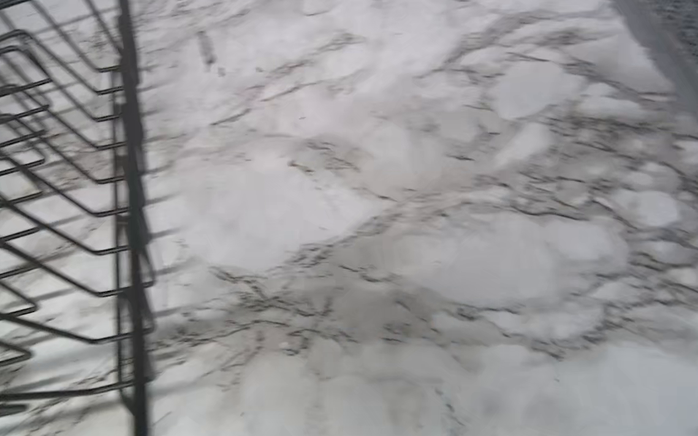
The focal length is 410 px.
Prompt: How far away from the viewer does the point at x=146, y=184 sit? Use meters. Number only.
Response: 0.273

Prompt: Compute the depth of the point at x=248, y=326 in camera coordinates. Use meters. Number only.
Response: 0.225

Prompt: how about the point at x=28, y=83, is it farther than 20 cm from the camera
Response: yes

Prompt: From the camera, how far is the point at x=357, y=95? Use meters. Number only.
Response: 0.301

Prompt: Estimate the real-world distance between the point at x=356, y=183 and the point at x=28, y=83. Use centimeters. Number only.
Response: 30.2

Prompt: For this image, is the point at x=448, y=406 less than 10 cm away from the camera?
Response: no

